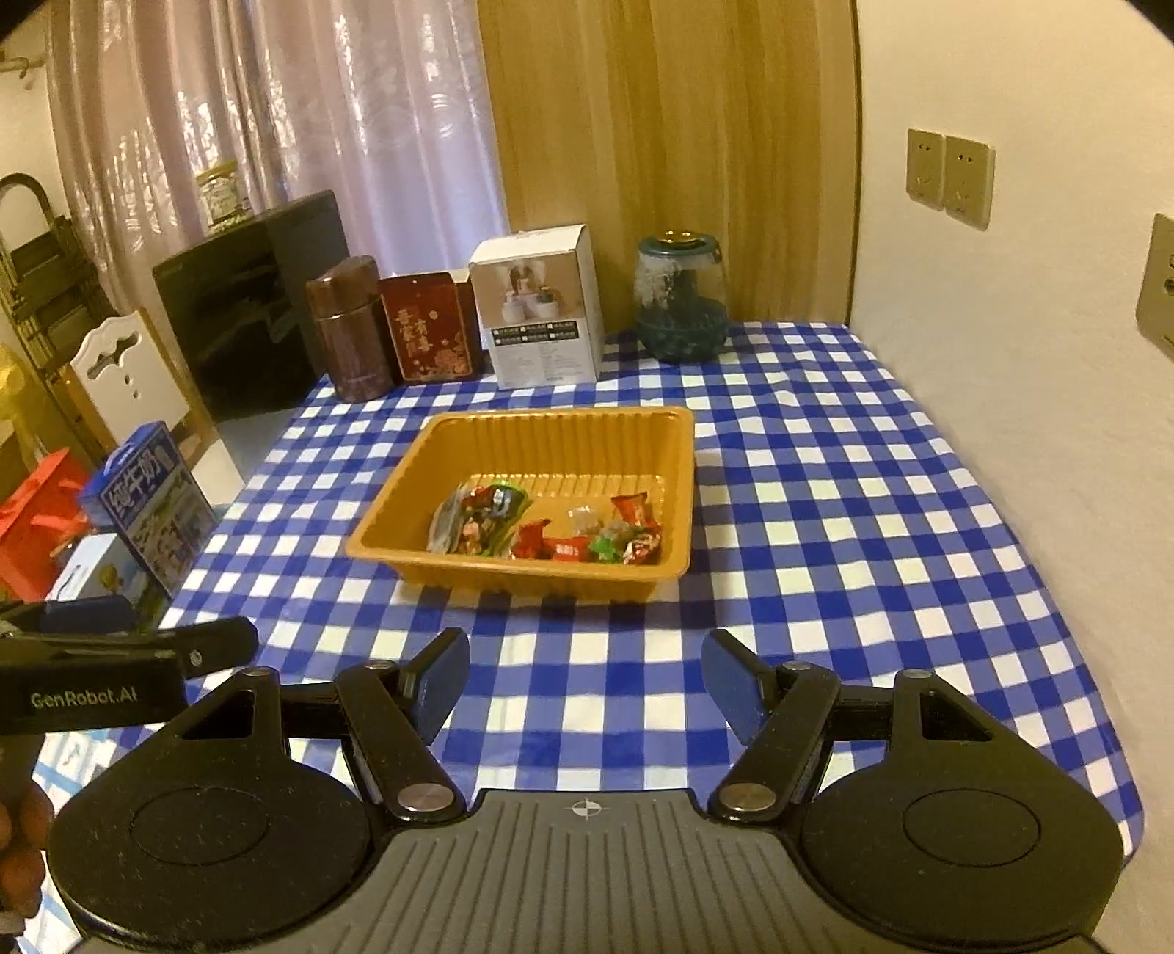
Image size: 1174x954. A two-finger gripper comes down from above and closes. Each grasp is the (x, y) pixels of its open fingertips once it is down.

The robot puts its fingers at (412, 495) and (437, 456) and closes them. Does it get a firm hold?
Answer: No

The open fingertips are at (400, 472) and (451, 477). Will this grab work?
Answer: Yes

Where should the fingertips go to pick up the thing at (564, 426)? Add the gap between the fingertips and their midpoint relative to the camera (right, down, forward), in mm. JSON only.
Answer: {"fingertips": [[663, 492], [708, 491]], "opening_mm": 39, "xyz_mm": [85, -15, 467]}

